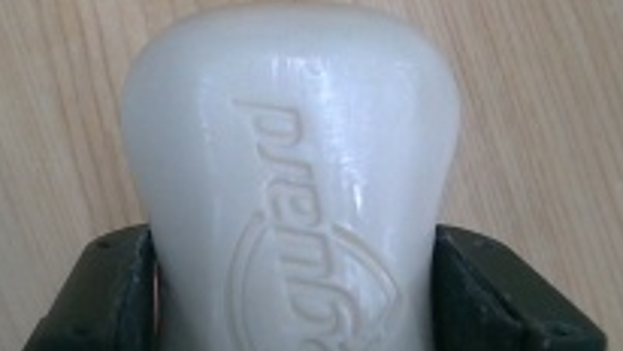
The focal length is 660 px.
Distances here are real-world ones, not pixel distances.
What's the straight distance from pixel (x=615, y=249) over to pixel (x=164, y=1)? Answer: 13.4 cm.
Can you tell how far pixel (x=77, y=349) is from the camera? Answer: 6.2 cm.
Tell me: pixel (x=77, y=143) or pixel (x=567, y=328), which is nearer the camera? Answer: Pixel (x=567, y=328).
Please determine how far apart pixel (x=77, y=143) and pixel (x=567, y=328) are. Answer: 13.0 cm.
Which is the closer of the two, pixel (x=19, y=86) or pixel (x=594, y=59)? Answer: Pixel (x=19, y=86).
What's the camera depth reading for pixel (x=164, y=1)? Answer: 17.2 cm.
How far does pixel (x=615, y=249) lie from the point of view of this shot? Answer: 18.1 cm.
